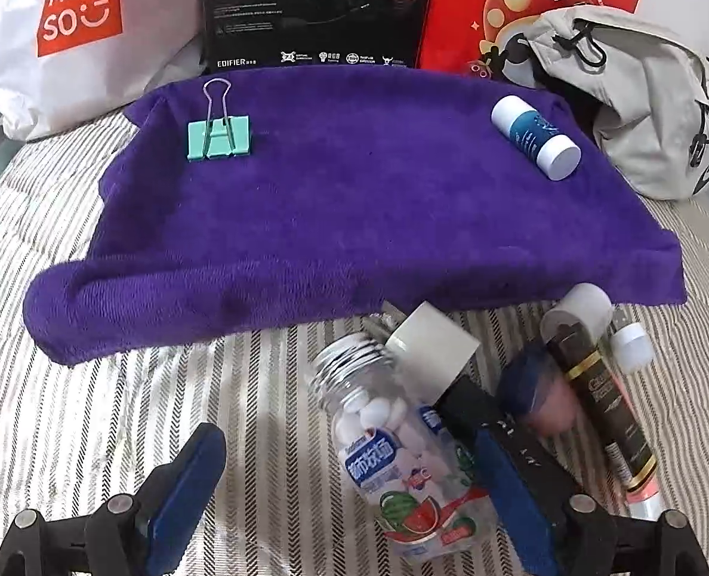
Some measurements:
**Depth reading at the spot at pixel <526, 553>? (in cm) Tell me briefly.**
It's 6.1 centimeters away.

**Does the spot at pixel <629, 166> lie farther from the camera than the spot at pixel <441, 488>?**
Yes.

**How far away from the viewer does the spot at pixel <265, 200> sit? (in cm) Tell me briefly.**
The spot at pixel <265, 200> sits about 19.8 centimeters away.

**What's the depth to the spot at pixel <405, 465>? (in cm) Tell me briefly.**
Around 9.6 centimeters.

